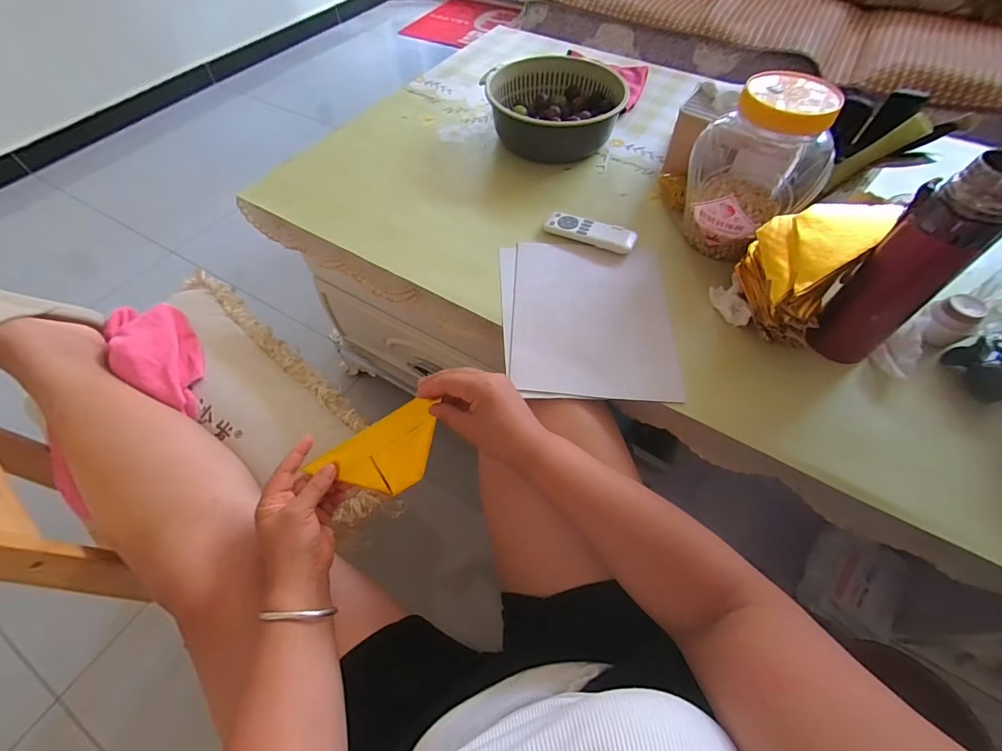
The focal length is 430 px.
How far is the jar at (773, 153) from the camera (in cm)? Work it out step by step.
Endpoints: (834, 85), (691, 245)
Physical span: about 26.0 cm
Span in the image = sqrt((834 - 691)^2 + (245 - 85)^2) = 215 px
Distance from the camera = focal length * physical span / span in the image = 430 * 26.0 / 215 = 52.0 cm
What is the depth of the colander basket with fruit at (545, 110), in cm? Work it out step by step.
Endpoints: (485, 97), (629, 97)
Physical span: about 24.2 cm
Span in the image = 629 - 485 = 144 px
Distance from the camera = focal length * physical span / span in the image = 430 * 24.2 / 144 = 72.3 cm
